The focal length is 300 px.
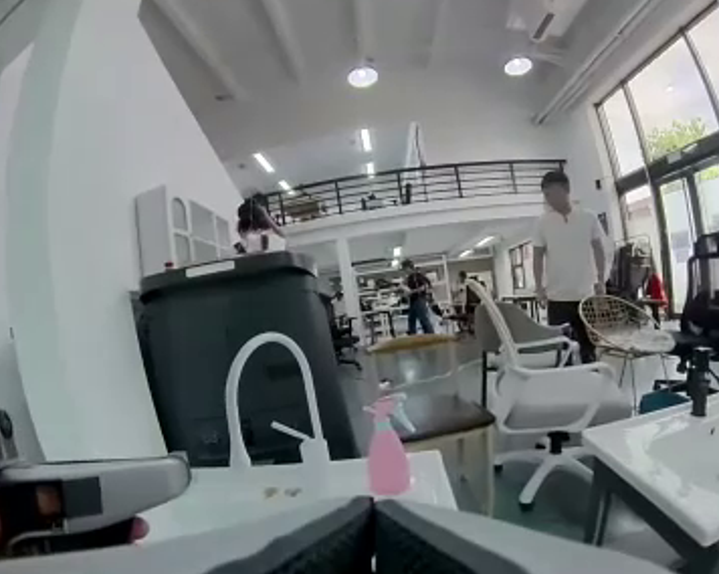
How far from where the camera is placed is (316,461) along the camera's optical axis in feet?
1.77

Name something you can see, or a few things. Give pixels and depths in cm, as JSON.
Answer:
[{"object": "spray bottle", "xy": [388, 447], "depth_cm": 52.1}, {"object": "faucet", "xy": [316, 455], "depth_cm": 54.2}]

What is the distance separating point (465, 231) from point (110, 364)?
21.182ft

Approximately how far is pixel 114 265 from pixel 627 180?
687.2 centimetres

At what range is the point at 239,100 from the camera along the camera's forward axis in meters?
5.37

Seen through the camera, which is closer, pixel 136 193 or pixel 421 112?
pixel 136 193

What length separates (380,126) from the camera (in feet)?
19.45

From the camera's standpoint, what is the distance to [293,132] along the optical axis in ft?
19.17

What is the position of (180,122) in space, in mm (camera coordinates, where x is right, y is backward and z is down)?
(-1672, -2610, -1625)

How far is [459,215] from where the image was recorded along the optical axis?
6044mm

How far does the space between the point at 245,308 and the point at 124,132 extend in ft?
6.79

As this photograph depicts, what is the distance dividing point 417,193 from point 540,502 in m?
6.06

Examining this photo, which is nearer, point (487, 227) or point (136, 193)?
point (136, 193)

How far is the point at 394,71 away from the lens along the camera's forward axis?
5.44 meters

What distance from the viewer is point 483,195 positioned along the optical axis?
5.99m

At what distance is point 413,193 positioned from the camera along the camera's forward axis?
630.4 cm

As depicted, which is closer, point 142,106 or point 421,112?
point 142,106

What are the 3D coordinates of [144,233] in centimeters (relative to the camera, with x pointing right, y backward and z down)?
(-149.1, -192.0, -42.6)
